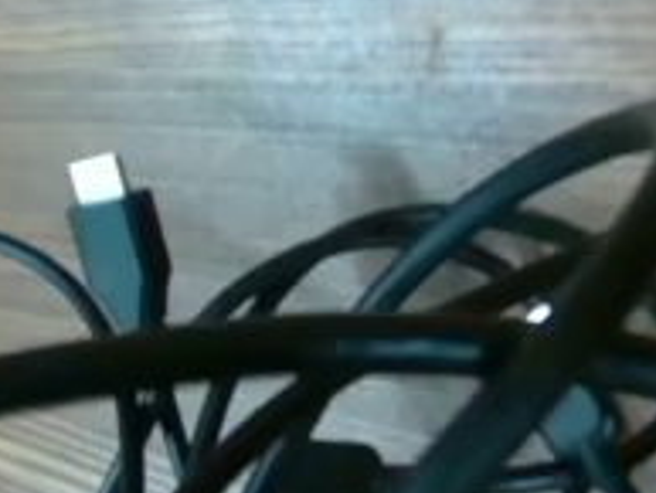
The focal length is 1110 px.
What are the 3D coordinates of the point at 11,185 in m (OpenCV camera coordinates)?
(-0.108, -0.021, 0.366)

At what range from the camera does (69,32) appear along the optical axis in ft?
1.125

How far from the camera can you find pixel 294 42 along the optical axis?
30.0cm

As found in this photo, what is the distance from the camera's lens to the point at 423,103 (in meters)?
0.283

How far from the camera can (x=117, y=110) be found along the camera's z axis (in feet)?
1.105

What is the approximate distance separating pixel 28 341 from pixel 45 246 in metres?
0.036

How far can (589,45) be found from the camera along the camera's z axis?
260 mm

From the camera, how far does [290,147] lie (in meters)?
0.305

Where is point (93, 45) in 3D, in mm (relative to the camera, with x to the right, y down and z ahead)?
(-74, -62, 338)

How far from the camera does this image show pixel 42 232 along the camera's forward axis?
0.363 metres

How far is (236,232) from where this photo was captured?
31.9cm

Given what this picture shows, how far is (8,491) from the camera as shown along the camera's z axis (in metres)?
0.391

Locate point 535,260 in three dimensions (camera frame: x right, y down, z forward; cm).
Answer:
(4.8, 0.3, 27.4)
